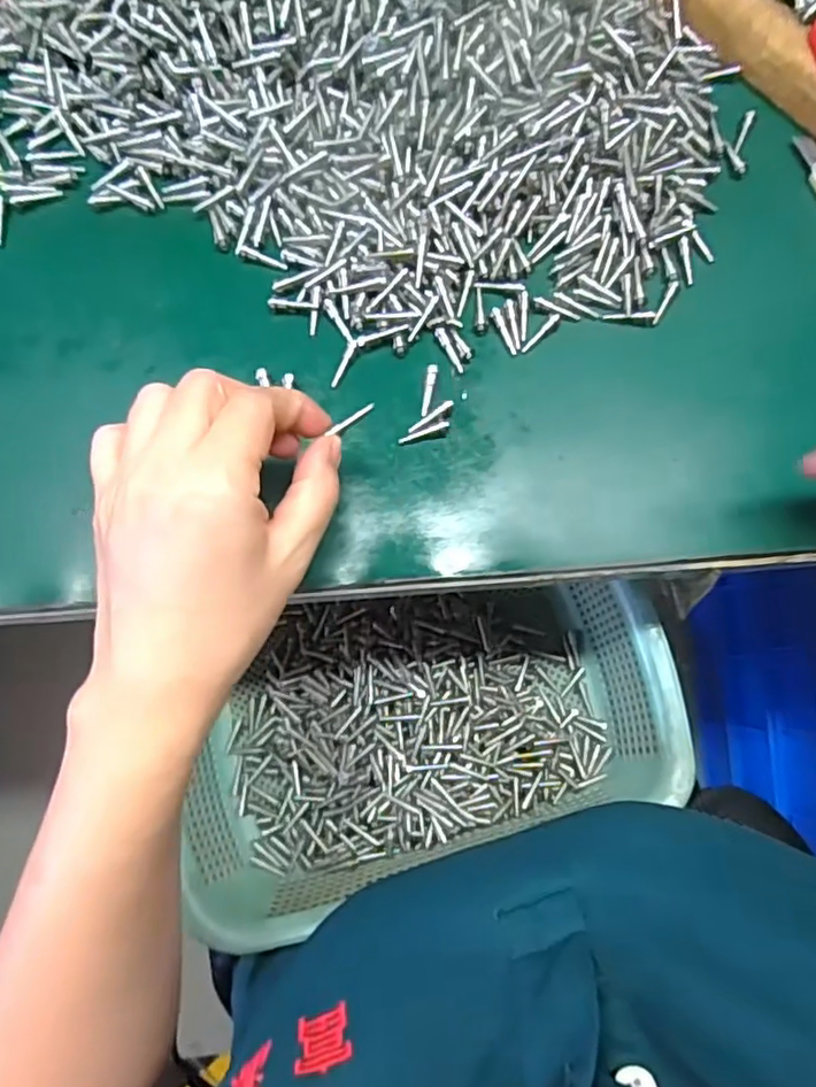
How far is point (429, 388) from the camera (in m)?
0.328
